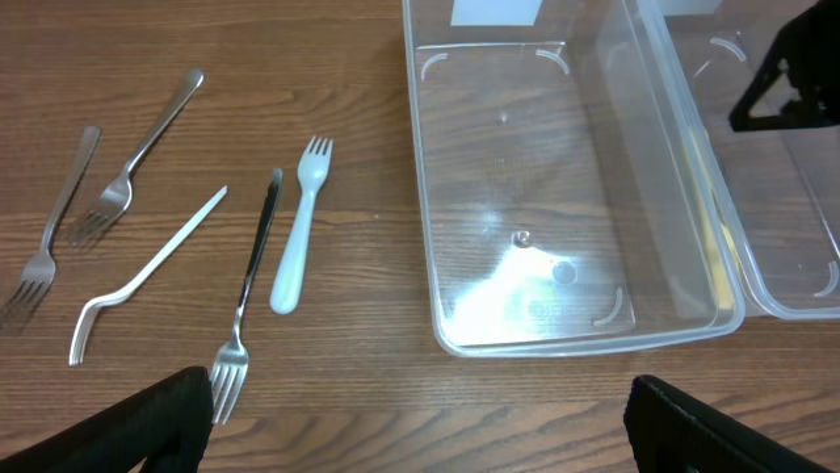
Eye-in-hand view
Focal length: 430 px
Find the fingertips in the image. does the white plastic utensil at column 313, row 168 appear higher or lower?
higher
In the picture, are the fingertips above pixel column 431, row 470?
yes
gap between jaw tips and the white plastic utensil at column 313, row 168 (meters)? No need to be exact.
0.30
